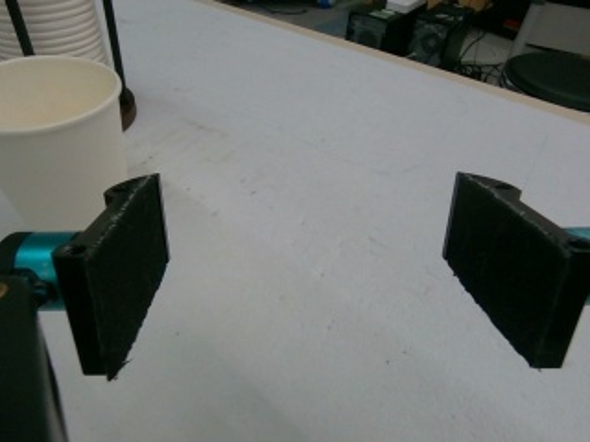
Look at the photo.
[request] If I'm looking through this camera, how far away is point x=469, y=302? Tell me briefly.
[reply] From where the picture was taken, point x=469, y=302 is about 22.1 centimeters away.
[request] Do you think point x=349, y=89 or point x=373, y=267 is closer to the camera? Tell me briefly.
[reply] Measured from the camera, the closer of point x=349, y=89 and point x=373, y=267 is point x=373, y=267.
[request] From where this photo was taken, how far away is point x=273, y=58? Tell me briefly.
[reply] The distance between the lens and point x=273, y=58 is 44.6 centimeters.
